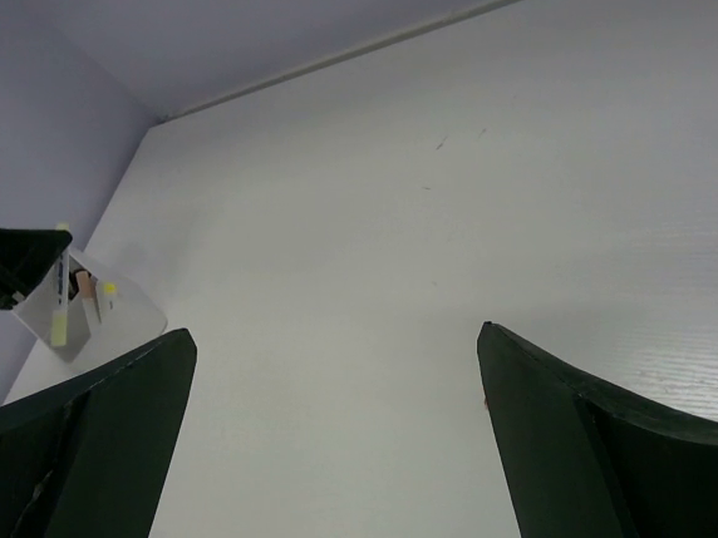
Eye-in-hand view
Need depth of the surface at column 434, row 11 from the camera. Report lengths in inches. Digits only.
25.1
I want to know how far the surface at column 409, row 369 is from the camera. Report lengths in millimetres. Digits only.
385
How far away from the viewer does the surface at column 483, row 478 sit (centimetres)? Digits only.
31.8
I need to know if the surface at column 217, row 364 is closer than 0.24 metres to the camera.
Nope.
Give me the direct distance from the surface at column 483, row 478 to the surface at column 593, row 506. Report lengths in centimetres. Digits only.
26.2
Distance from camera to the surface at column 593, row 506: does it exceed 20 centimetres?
Nope.
